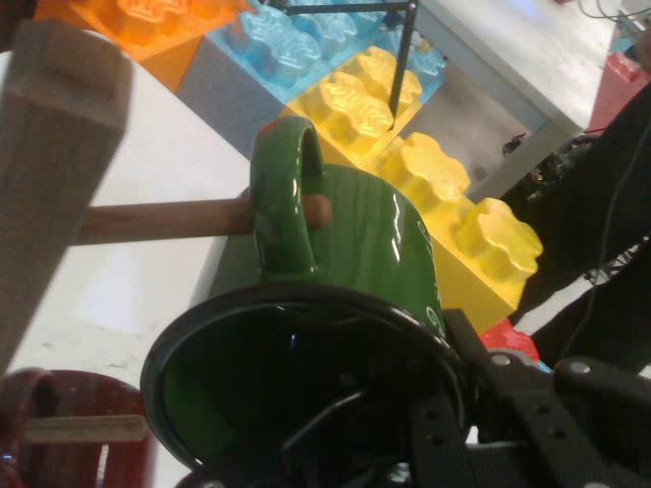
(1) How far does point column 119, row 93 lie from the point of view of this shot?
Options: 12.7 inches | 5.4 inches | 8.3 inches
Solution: 5.4 inches
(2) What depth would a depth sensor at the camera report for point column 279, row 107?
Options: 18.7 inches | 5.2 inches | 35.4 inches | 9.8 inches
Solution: 35.4 inches
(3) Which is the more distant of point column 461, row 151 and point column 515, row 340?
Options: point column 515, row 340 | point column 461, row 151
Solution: point column 461, row 151
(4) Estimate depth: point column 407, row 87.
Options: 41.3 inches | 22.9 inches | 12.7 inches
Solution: 41.3 inches
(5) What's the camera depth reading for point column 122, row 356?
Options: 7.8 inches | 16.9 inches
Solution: 16.9 inches
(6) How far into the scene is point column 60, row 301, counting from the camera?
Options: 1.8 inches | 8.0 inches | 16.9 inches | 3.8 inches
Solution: 16.9 inches
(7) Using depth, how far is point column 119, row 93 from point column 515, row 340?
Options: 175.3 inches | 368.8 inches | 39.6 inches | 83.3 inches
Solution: 39.6 inches
